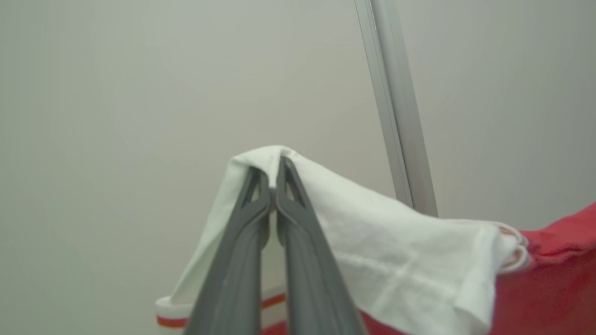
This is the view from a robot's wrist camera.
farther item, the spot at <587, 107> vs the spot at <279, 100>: the spot at <587, 107>
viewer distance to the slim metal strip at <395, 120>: 47 centimetres
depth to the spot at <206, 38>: 40 centimetres
